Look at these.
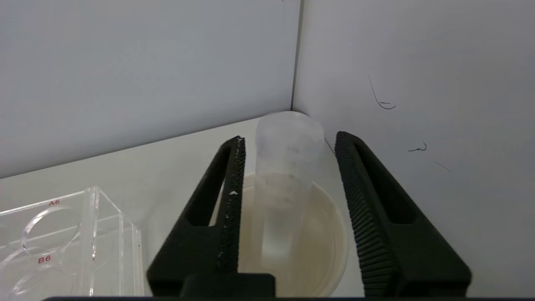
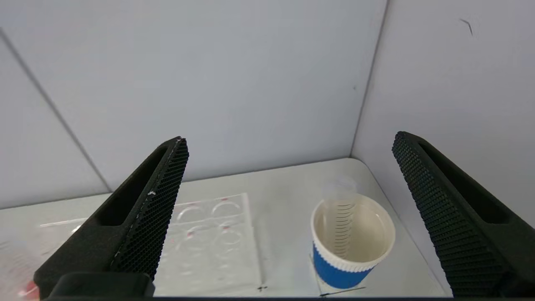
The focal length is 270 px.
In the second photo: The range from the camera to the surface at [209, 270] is 31.2 cm.
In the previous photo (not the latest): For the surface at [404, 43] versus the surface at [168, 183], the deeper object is the surface at [168, 183].
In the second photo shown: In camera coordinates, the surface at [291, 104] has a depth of 38.0 cm.
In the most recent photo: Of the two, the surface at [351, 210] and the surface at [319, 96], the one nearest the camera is the surface at [351, 210].
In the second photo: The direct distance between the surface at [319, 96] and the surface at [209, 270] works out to 26.5 cm.
